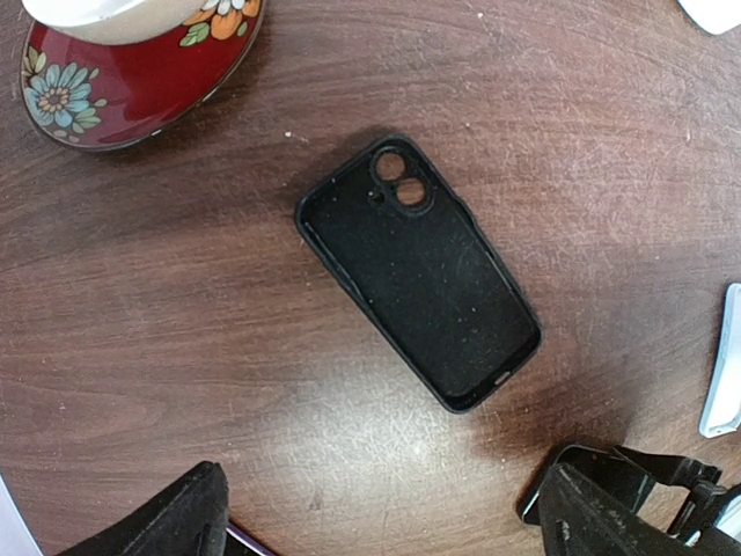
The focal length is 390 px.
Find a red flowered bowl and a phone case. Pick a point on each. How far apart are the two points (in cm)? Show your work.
Red flowered bowl: at (96, 97), depth ≈ 16.0 cm
Phone case: at (415, 263), depth ≈ 20.9 cm
Gap in the image plane ≈ 20.0 cm
Depth gap = 20.9 - 16.0 = 4.9 cm
Distance = √(gap in the image plane² + depth gap²) = √(20.0² + 4.9²) = 20.6 cm
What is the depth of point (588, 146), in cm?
22.0
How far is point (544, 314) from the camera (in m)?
0.228
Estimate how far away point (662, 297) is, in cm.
24.5
